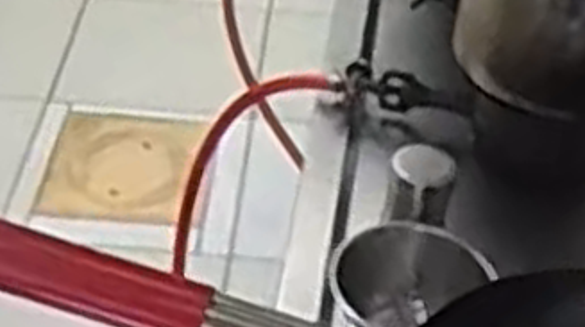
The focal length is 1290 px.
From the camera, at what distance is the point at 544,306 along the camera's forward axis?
990mm

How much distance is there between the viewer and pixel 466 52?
1.32m

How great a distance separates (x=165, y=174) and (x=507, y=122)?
1053 millimetres

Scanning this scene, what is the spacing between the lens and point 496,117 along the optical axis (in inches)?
54.03

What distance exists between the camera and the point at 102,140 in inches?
91.77

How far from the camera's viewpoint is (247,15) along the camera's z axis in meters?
2.50

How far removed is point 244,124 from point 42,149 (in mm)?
374

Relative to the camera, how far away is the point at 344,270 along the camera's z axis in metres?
1.19

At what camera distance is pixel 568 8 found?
120.1 cm

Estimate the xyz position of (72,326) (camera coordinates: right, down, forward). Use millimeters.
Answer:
(-309, 228, 1828)

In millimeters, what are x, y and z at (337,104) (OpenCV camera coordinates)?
(49, -65, 1415)

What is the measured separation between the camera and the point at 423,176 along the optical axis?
1.22 metres

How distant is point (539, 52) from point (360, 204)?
0.27 m

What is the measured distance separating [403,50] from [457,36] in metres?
0.11

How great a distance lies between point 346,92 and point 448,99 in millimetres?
111

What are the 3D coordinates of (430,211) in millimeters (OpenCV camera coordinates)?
(131, 46, 1233)

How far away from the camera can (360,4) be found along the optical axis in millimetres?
1672
